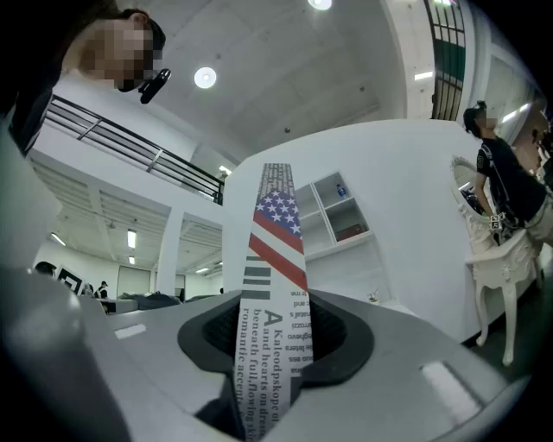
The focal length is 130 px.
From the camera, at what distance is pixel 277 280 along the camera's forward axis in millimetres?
87

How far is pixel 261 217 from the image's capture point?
0.375 ft

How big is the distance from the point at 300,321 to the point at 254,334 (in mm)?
29

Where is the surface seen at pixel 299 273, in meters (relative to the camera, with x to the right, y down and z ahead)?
(0.017, 0.038, 0.092)

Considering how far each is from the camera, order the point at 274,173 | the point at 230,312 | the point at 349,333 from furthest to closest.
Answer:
the point at 274,173, the point at 230,312, the point at 349,333

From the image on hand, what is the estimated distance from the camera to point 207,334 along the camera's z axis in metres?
0.05

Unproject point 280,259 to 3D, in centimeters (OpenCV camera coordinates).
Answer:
(0.3, 2.9, 9.6)

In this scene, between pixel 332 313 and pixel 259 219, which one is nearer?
pixel 332 313

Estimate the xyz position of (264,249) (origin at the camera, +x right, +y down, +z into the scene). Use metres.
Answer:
(-0.009, 0.022, 0.100)

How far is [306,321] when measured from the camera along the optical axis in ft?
0.23

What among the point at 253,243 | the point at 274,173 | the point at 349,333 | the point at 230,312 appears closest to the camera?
the point at 349,333

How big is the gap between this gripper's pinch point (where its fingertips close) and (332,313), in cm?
6.1

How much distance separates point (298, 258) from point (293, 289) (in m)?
0.02

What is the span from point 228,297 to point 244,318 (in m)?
0.02

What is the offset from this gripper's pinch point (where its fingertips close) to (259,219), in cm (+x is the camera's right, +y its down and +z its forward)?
(-0.8, -5.5, 0.7)

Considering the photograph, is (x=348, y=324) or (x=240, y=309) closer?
(x=348, y=324)

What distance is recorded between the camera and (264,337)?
0.06 meters

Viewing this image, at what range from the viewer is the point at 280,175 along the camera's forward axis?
145 mm

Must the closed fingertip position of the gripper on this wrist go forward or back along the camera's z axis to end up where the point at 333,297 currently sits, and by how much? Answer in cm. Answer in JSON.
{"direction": "back", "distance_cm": 3.1}

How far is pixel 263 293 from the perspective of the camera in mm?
80

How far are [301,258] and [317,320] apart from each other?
0.04 meters

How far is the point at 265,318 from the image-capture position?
7.0 centimetres

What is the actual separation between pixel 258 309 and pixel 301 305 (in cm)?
2.7

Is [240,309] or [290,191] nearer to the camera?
[240,309]

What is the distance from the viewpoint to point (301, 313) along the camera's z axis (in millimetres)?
72

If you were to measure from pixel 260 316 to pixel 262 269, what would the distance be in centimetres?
3.2
